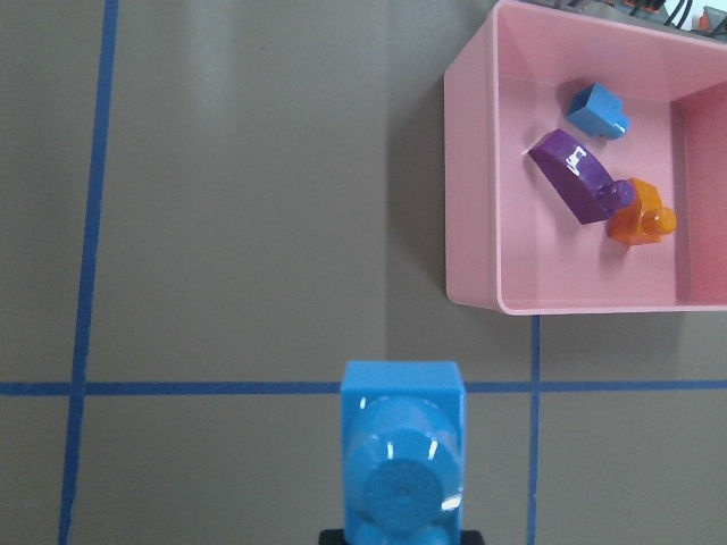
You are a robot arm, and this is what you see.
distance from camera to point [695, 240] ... 0.583 m.
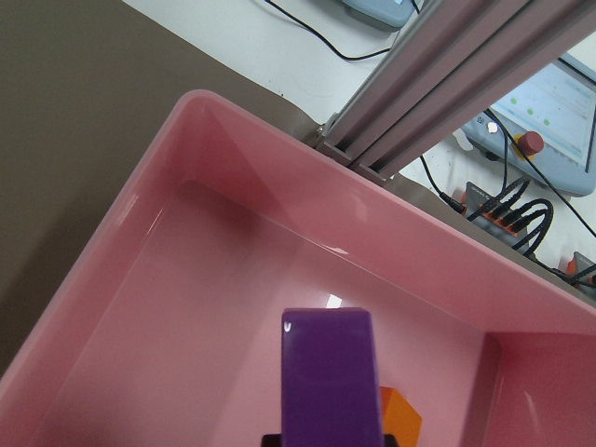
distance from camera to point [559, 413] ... 0.300 m.
